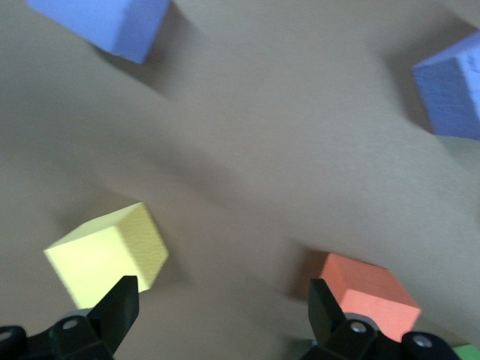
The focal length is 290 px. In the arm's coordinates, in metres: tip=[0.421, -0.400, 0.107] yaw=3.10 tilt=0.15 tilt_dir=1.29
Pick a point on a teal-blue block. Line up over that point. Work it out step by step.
Teal-blue block: at (447, 78)
Spot straight below the gripper: (235, 221)
Offset right in the picture ≈ 0.152 m
Offset up in the picture ≈ 0.120 m
Picture right, in the arm's axes = (cos(yaw), sin(yaw)) = (cos(3.10), sin(3.10)) = (-0.999, 0.042)
Picture up, in the arm's axes = (-sin(yaw), cos(yaw)) = (-0.042, -0.999)
Move = offset right * picture right + offset up * picture up = 0.152 * (-0.999, 0.042) + 0.120 * (-0.042, -0.999) = (-0.157, -0.113) m
Goal = tip + move = (0.421, -0.400) + (-0.157, -0.113) = (0.264, -0.513) m
Distance to move = sqrt((-0.157)^2 + (-0.113)^2) = 0.193 m
Lined up before moving (within 0.02 m)? 0.193 >= 0.02, so no
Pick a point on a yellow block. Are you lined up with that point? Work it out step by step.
Yellow block: at (117, 244)
Spot straight below the gripper: (235, 221)
Offset right in the picture ≈ -0.088 m
Offset up in the picture ≈ 0.002 m
Picture right, in the arm's axes = (cos(yaw), sin(yaw)) = (cos(3.10), sin(3.10)) = (-0.999, 0.042)
Picture up, in the arm's axes = (-sin(yaw), cos(yaw)) = (-0.042, -0.999)
Move = offset right * picture right + offset up * picture up = -0.088 * (-0.999, 0.042) + 0.002 * (-0.042, -0.999) = (0.088, -0.006) m
Goal = tip + move = (0.421, -0.400) + (0.088, -0.006) = (0.509, -0.406) m
Distance to move = sqrt(0.088^2 + (-0.006)^2) = 0.088 m
Lined up (within 0.02 m)? 0.088 >= 0.02, so no
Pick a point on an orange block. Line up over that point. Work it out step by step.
Orange block: at (365, 289)
Spot straight below the gripper: (235, 221)
Offset right in the picture ≈ 0.107 m
Offset up in the picture ≈ -0.041 m
Picture right, in the arm's axes = (cos(yaw), sin(yaw)) = (cos(3.10), sin(3.10)) = (-0.999, 0.042)
Picture up, in the arm's axes = (-sin(yaw), cos(yaw)) = (-0.042, -0.999)
Move = offset right * picture right + offset up * picture up = 0.107 * (-0.999, 0.042) + (-0.041) * (-0.042, -0.999) = (-0.105, 0.045) m
Goal = tip + move = (0.421, -0.400) + (-0.105, 0.045) = (0.316, -0.355) m
Distance to move = sqrt((-0.105)^2 + 0.045^2) = 0.114 m
Lined up before moving (within 0.02 m)? 0.114 >= 0.02, so no
